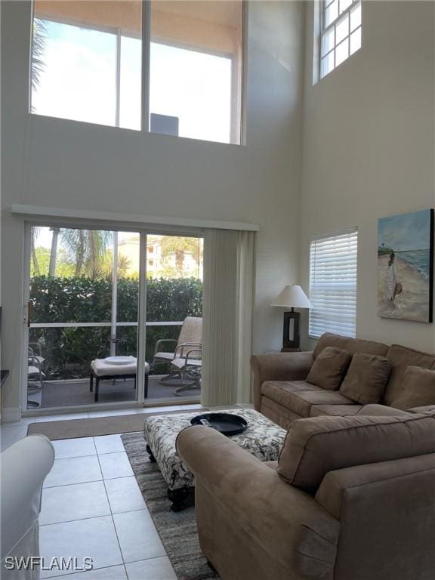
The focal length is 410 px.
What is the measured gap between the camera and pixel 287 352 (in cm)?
479

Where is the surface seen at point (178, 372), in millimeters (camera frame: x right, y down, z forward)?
(-479, 1018, 5066)

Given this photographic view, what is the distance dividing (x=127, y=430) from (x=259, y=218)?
2.99 metres

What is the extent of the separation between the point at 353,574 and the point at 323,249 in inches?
159

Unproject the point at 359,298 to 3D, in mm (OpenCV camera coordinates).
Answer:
(1481, 90, 4281)

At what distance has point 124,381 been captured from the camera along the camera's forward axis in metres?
4.82

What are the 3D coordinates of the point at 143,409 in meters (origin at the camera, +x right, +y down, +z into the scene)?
(-0.86, 1.39, 4.77)

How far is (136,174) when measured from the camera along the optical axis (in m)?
4.73

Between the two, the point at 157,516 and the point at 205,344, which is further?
the point at 205,344

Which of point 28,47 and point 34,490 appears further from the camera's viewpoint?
point 28,47

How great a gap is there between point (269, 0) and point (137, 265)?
3.92 m

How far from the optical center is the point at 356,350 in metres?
3.90

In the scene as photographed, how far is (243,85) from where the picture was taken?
532cm

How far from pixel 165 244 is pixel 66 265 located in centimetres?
116

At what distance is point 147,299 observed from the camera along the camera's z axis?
4895mm

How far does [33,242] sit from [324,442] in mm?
3990

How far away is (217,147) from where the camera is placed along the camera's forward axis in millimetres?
5121

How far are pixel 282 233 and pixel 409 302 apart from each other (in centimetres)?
217

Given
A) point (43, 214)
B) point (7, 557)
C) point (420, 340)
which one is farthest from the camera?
point (43, 214)

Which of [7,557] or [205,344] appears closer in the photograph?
[7,557]

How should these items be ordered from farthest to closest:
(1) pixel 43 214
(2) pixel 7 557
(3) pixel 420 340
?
(1) pixel 43 214, (3) pixel 420 340, (2) pixel 7 557

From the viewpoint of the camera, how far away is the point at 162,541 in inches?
89.7

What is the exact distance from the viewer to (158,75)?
4.99 meters
